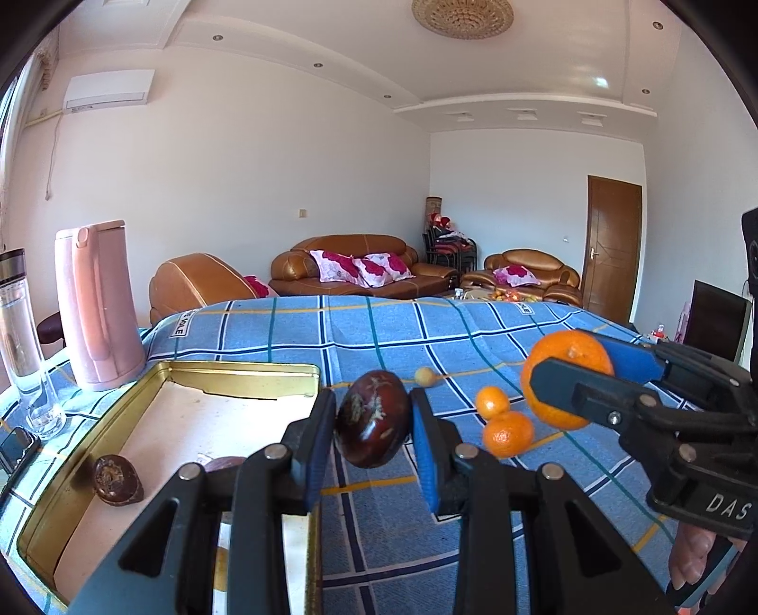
Query: Sweeping your eyes right to left across the picture, which one do you see second, the smaller oval orange fruit at (491, 402) or the chestnut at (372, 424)?
a: the smaller oval orange fruit b: the chestnut
Result: b
Query: Suppose a caption reads 'the smaller oval orange fruit at (491, 402) appears on the right side of the chestnut'. Is the caption in error?
a: yes b: no
Result: b
Query: Consider two claims. First: the chestnut is farther from the lens than the smaller oval orange fruit at (491, 402). Second: the smaller oval orange fruit at (491, 402) is farther from the lens than the chestnut. Which one is wrong, the first claim or the second claim?
a: the first claim b: the second claim
Result: a
Query: Towing the smaller oval orange fruit at (491, 402) and the chestnut away from the lens together, is the chestnut the trailing one?
a: no b: yes
Result: b
